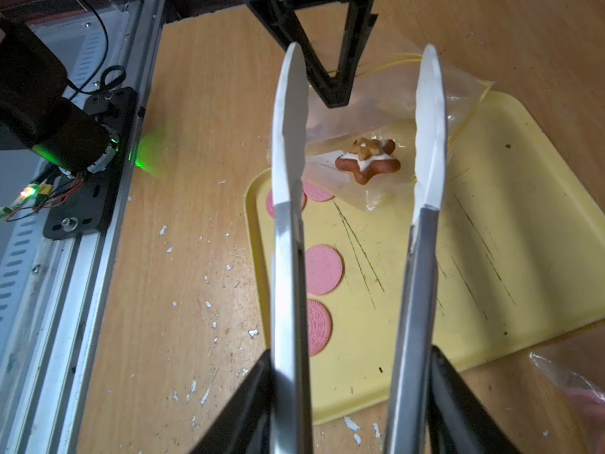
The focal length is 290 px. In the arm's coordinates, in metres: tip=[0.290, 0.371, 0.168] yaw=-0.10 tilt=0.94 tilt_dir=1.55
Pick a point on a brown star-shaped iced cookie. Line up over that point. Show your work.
Brown star-shaped iced cookie: pixel (368, 160)
Where the gripper would land: (364, 360)
Error right in the picture ≈ 0.009 m
Error up in the picture ≈ 0.159 m
Picture right, in the arm's axes = (cos(yaw), sin(yaw)) = (cos(-0.10), sin(-0.10)) = (0.995, -0.100)
Picture up, in the arm's axes = (-sin(yaw), cos(yaw)) = (0.100, 0.995)
Move = error right * picture right + error up * picture up = 0.009 * (0.995, -0.100) + 0.159 * (0.100, 0.995) = (0.025, 0.157) m
New position = tip + move = (0.290, 0.371) + (0.025, 0.157) = (0.315, 0.528) m
Distance to move = sqrt(0.025^2 + 0.157^2) = 0.159 m
Lined up before moving (within 0.02 m)? 0.159 >= 0.02, so no
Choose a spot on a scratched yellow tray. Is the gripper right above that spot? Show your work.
Scratched yellow tray: pixel (538, 264)
Where the gripper would land: (364, 360)
Error right in the picture ≈ 0.150 m
Error up in the picture ≈ 0.068 m
Picture right, in the arm's axes = (cos(yaw), sin(yaw)) = (cos(-0.10), sin(-0.10)) = (0.995, -0.100)
Picture up, in the arm's axes = (-sin(yaw), cos(yaw)) = (0.100, 0.995)
Move = error right * picture right + error up * picture up = 0.150 * (0.995, -0.100) + 0.068 * (0.100, 0.995) = (0.156, 0.053) m
New position = tip + move = (0.290, 0.371) + (0.156, 0.053) = (0.446, 0.424) m
Distance to move = sqrt(0.156^2 + 0.053^2) = 0.165 m
Lined up (within 0.02 m)? 0.165 >= 0.02, so no
